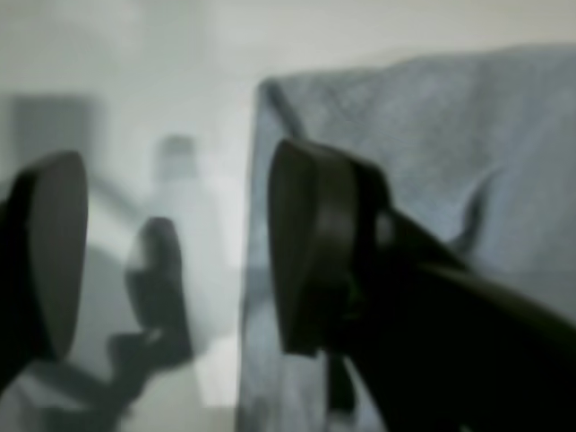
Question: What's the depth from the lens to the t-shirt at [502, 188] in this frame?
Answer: 23.0 centimeters.

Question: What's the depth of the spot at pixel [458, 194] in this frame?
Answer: 22.6 centimeters.

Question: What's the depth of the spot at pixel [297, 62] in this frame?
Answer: 22.2 centimeters.

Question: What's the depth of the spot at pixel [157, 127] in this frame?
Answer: 20.5 centimeters.

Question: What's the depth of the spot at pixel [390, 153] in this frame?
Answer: 22.3 centimeters.

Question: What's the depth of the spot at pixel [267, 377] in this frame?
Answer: 20.1 centimeters.

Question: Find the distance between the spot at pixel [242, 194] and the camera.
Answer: 21.1 centimeters.

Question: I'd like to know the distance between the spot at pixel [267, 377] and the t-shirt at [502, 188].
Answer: 12.8 centimeters.

